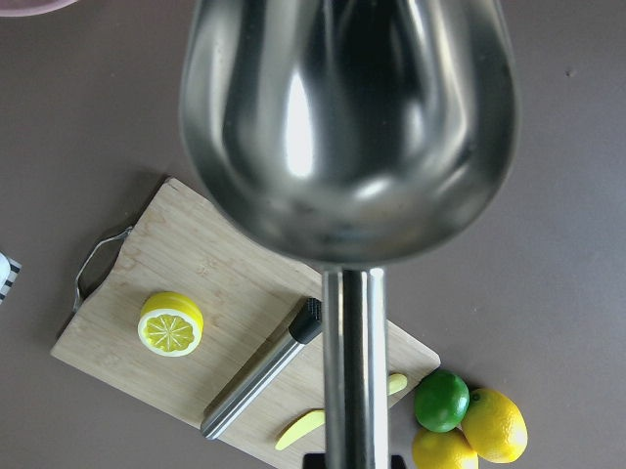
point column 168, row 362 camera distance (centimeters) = 46.5
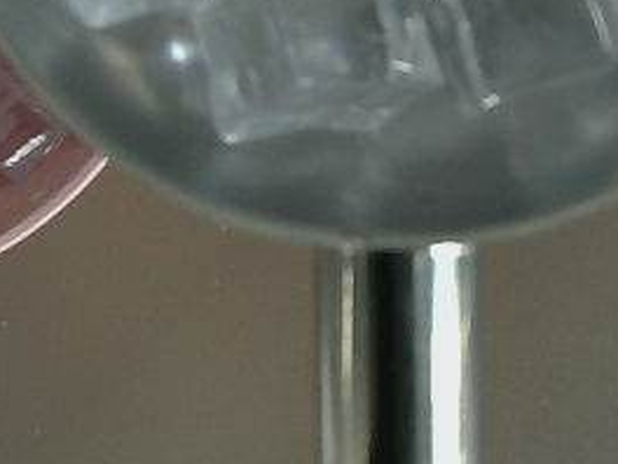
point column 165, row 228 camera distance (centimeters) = 35.0
